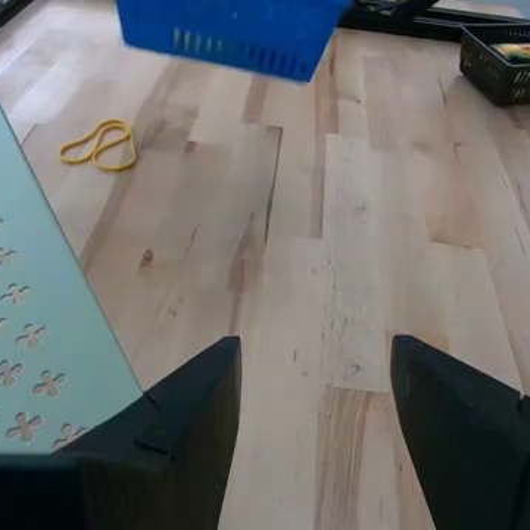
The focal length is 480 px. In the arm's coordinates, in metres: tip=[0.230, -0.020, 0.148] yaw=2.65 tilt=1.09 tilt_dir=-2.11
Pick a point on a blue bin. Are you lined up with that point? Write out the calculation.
Blue bin: pixel (258, 36)
Going straight down, the gripper lands: below the image
Offset right in the image: about -0.018 m
Offset up in the image: about 0.271 m
Image right, in the arm's axes = (cos(yaw), sin(yaw)) = (cos(2.65), sin(2.65)) = (-0.882, 0.472)
Image up, in the arm's axes = (-sin(yaw), cos(yaw)) = (-0.472, -0.882)
Move = offset right * image right + offset up * image up = -0.018 * (-0.882, 0.472) + 0.271 * (-0.472, -0.882) = (-0.112, -0.248) m
New position = tip + move = (0.230, -0.020) + (-0.112, -0.248) = (0.118, -0.268) m
Length of the move = sqrt((-0.112)^2 + (-0.248)^2) = 0.272 m
Lined up (within 0.02 m)? 0.272 >= 0.02, so no
